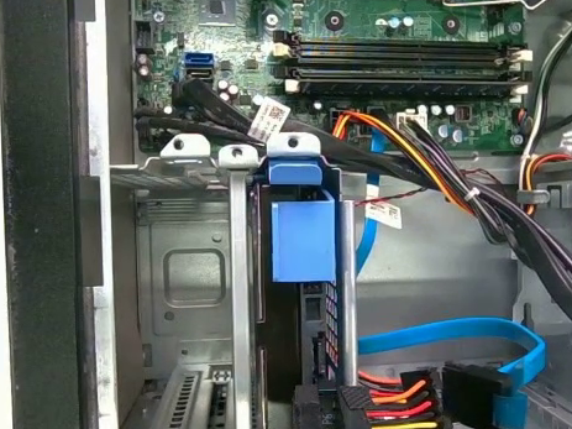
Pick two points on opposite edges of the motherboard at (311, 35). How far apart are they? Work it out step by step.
Real size ≈ 24.4 cm
Opposite edges: (134, 35), (523, 35)
Size in pixels = 523 - 134 = 389 px
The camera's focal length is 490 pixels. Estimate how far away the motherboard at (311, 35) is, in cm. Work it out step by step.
Distance = focal length · real size / size in pixels = 490 · 24.4 / 389 = 30.7 cm
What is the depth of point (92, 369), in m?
0.142
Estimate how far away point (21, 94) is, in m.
0.133
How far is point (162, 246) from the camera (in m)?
0.306
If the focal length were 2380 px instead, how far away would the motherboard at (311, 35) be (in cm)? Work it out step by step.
Distance = focal length · real size / size in pixels = 2380 · 24.4 / 389 = 149.3 cm
